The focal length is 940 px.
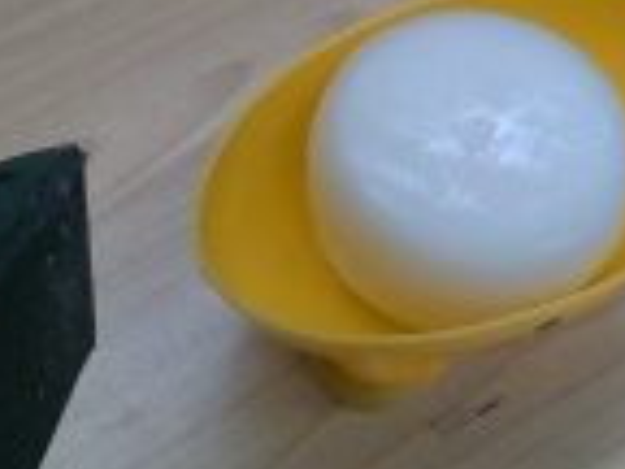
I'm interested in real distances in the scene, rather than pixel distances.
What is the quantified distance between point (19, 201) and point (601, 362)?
0.580ft

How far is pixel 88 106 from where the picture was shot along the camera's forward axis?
255 mm

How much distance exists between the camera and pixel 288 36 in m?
0.270

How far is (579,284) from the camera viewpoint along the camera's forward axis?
18.1 cm

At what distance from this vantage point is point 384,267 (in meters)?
0.179

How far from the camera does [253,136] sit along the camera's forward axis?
0.636 feet

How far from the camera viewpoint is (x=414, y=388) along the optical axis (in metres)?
0.224

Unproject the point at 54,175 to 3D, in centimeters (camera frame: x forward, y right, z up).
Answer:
(9.1, -2.5, 0.6)

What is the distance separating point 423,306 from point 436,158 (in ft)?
0.092

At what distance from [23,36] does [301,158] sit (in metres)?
0.110

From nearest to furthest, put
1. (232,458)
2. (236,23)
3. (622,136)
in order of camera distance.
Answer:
(622,136), (232,458), (236,23)

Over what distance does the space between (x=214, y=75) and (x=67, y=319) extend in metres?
0.178

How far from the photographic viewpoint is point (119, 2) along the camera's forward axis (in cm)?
27.3

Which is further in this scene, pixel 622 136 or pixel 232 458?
pixel 232 458

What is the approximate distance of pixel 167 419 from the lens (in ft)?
0.712

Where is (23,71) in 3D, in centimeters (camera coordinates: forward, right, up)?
(26.0, -8.1, 4.6)

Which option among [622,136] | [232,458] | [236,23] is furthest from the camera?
[236,23]

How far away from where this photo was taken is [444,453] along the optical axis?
0.712 ft

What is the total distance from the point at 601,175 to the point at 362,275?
0.049 meters

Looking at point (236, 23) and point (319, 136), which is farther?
point (236, 23)

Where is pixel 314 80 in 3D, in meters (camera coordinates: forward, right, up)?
(0.200, 0.000, 0.033)

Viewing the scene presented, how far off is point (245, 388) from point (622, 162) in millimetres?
99
